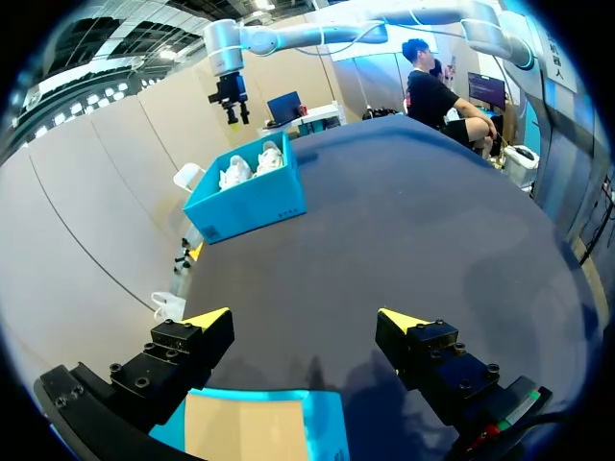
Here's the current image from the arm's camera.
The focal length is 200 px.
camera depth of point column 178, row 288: 1.65 m.
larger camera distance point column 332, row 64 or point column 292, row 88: Point column 292, row 88.
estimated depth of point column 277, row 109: 1.47 m.
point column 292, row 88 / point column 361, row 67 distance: 0.82 m.
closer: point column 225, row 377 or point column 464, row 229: Point column 225, row 377.
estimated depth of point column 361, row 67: 1.51 m.
